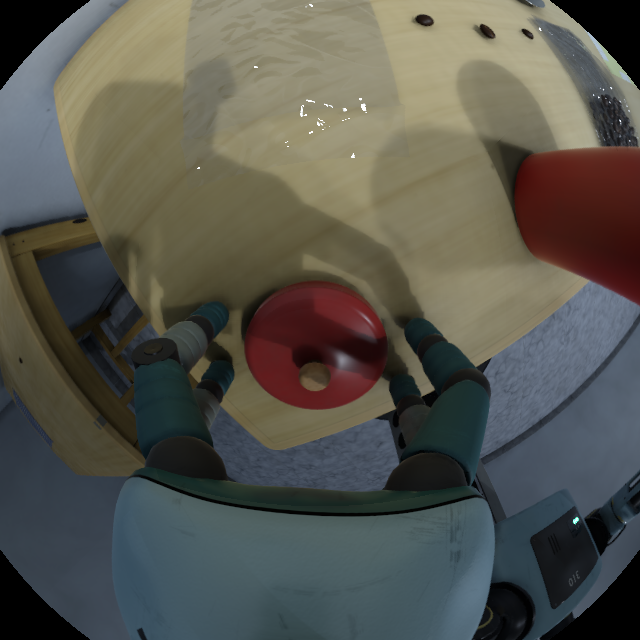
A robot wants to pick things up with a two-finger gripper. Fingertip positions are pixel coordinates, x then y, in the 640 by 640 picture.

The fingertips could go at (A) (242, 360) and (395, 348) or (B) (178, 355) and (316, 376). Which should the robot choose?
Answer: A

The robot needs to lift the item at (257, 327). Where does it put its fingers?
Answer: [[237, 343], [396, 351]]

